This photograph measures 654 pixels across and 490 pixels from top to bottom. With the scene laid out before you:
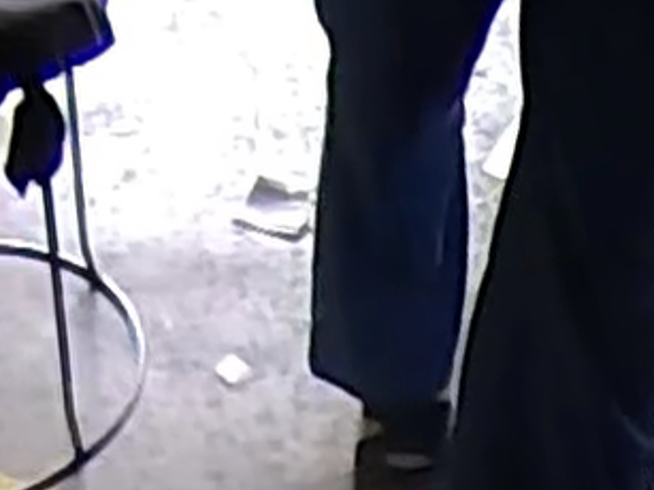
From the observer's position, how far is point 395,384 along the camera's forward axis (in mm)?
1504

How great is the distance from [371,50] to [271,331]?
23.35 inches

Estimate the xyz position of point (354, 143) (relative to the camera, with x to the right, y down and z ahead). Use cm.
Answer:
(2.4, -8.8, 135.3)

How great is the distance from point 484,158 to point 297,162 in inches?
9.92

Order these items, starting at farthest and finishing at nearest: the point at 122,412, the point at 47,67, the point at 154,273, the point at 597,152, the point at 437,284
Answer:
the point at 154,273, the point at 122,412, the point at 437,284, the point at 47,67, the point at 597,152

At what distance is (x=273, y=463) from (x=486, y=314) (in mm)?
342

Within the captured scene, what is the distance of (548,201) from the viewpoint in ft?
3.98

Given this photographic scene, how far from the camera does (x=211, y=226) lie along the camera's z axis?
194.2 cm

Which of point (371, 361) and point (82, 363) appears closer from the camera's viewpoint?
point (371, 361)

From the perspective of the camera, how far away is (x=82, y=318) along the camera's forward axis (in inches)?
68.80

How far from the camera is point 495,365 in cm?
137.6

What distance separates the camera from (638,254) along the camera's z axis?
1186mm

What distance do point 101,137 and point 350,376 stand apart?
654 millimetres

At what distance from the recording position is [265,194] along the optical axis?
6.406 ft

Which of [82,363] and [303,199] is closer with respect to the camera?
[82,363]

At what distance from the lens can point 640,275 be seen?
1190 millimetres

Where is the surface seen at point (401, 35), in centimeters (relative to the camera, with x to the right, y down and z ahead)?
(5.8, -16.3, 120.0)

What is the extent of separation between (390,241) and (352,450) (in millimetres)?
274

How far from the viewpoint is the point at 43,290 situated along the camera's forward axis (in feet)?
5.84

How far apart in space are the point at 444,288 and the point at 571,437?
193mm

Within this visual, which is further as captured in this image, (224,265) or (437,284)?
(224,265)

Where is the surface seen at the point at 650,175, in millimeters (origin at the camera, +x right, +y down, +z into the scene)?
(239, -51, 1134)

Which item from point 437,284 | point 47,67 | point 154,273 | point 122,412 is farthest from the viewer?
point 154,273
